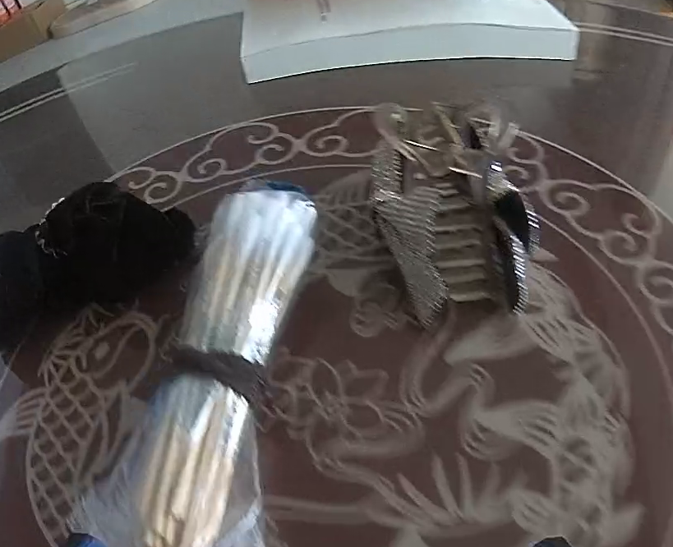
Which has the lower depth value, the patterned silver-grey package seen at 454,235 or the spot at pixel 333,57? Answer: That would be the patterned silver-grey package seen at 454,235.
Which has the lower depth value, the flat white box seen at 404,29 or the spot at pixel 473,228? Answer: That would be the spot at pixel 473,228.
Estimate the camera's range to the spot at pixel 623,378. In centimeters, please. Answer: It's 15.0 centimeters away.
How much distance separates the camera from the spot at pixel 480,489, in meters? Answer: Depth: 0.133 meters.
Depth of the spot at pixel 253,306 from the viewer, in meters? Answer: The depth is 0.146 meters.
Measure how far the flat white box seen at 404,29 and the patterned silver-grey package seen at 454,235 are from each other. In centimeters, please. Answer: My estimate is 17.2 centimeters.
